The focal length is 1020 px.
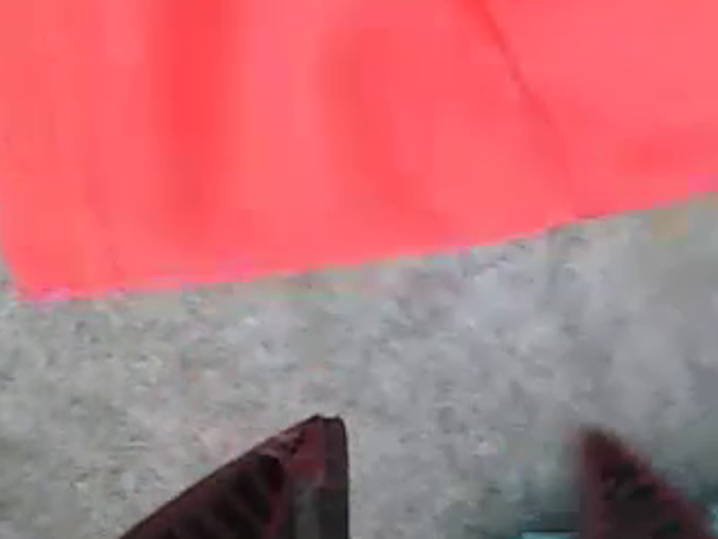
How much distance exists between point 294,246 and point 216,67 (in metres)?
0.042

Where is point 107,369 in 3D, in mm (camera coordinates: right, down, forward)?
(-58, 23, 239)

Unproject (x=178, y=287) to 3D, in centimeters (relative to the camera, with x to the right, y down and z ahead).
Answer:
(-4.0, 0.4, 23.1)

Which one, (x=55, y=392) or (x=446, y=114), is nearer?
(x=446, y=114)

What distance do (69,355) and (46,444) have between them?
0.081 ft

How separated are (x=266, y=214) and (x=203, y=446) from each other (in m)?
0.062

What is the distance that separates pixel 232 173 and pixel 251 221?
1.1 centimetres

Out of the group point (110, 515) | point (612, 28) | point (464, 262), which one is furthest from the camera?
point (110, 515)

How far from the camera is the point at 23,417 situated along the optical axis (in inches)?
9.60

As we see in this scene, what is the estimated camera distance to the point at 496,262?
22.8cm

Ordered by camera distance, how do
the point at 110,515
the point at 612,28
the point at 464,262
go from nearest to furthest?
the point at 612,28 < the point at 464,262 < the point at 110,515

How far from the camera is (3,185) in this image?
22.0 centimetres

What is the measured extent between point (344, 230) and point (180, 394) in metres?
0.057

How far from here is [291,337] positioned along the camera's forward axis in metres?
0.236

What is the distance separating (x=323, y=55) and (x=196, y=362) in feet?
0.255

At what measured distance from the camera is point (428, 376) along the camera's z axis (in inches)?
9.45

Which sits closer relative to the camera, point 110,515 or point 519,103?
point 519,103

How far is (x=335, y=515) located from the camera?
126 millimetres

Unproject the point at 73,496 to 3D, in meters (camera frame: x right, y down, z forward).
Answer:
(-0.069, 0.055, 0.253)

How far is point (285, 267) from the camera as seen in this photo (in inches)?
8.97

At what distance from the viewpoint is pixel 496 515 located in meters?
0.256

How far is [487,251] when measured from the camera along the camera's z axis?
0.745 feet

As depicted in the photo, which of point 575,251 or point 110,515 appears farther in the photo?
point 110,515
